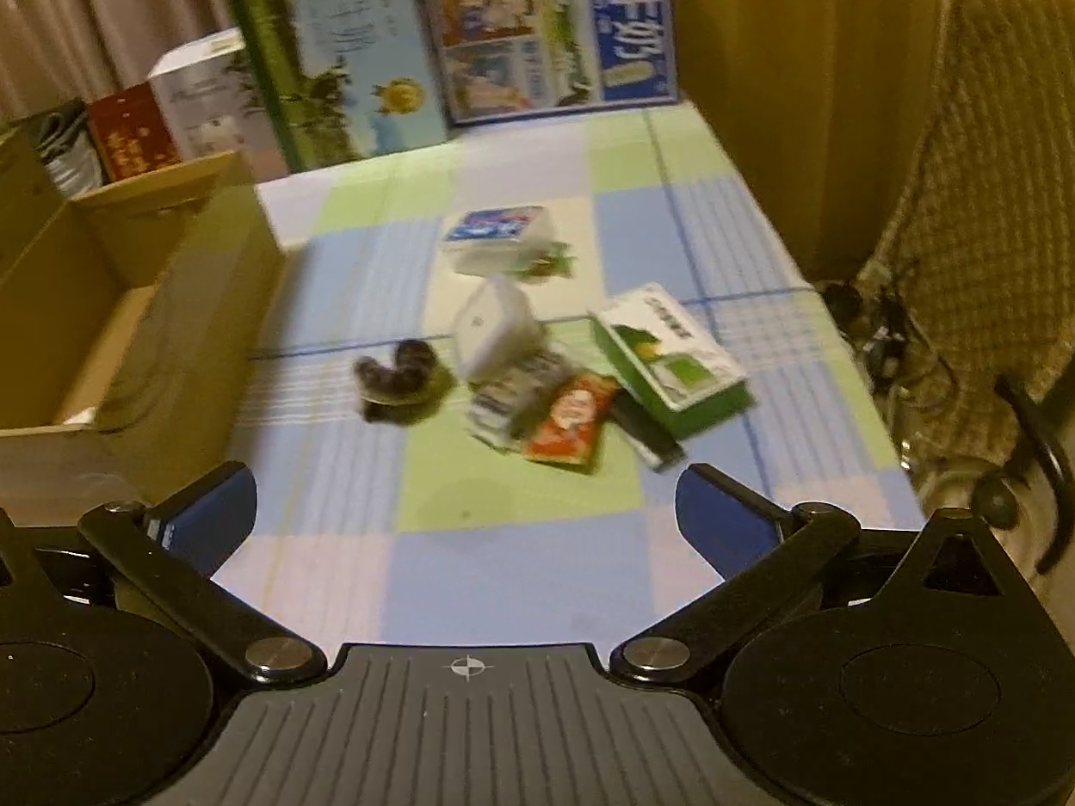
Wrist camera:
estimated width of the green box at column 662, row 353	6.5 cm
